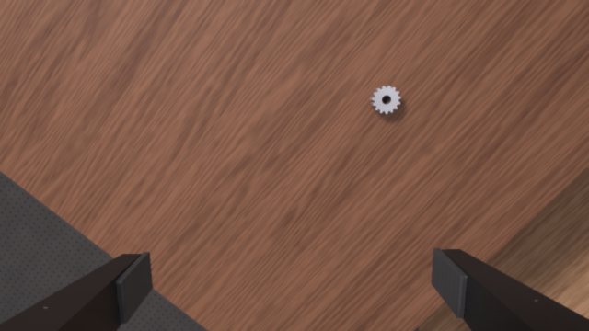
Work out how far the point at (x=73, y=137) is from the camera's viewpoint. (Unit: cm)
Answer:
33.8
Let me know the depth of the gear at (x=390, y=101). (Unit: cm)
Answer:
30.1
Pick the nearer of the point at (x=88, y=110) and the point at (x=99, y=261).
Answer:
point at (x=88, y=110)
